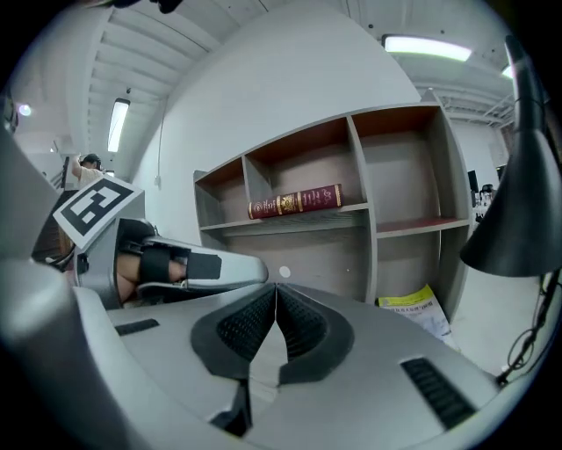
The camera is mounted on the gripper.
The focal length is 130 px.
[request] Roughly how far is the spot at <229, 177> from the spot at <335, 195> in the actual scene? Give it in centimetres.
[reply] 46.9 centimeters.
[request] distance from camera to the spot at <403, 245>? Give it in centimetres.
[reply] 30.8 centimeters.
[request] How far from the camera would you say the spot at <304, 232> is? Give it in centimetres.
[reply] 45.0 centimeters.
